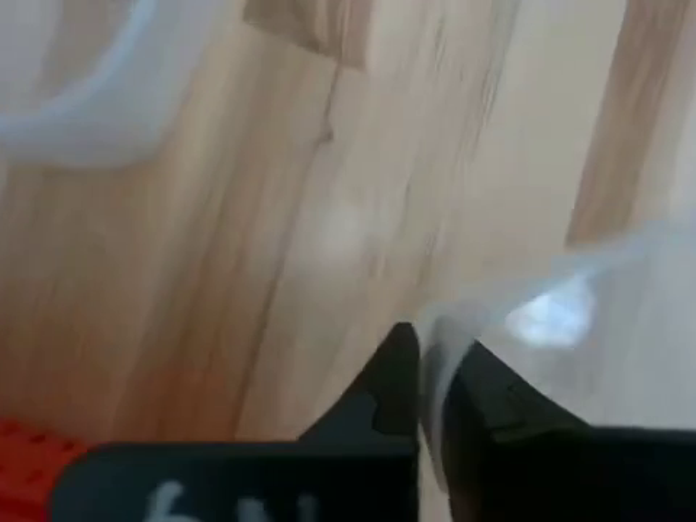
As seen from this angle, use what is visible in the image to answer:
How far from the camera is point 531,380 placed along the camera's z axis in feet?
0.627

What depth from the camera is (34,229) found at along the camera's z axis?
0.140 m

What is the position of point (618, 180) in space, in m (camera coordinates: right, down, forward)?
(0.126, -0.037, 0.213)

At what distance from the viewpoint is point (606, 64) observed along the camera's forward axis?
0.211 meters

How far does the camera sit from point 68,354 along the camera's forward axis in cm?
14.3

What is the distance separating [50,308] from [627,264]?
232 mm

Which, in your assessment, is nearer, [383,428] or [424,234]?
[383,428]

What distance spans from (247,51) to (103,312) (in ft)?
0.318

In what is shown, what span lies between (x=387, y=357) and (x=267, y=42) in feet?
0.411

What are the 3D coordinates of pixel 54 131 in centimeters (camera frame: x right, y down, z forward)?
(-8.7, -3.9, 14.1)

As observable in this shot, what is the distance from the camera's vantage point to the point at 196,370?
154mm

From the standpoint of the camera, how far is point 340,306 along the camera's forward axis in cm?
16.9

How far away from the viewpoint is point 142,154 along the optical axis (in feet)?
0.489

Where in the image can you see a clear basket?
(656,290)

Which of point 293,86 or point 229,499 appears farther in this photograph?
point 293,86

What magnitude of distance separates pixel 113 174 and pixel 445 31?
5.26 inches

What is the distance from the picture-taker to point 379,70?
0.175 metres

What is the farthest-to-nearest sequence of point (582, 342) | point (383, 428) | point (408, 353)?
1. point (582, 342)
2. point (408, 353)
3. point (383, 428)
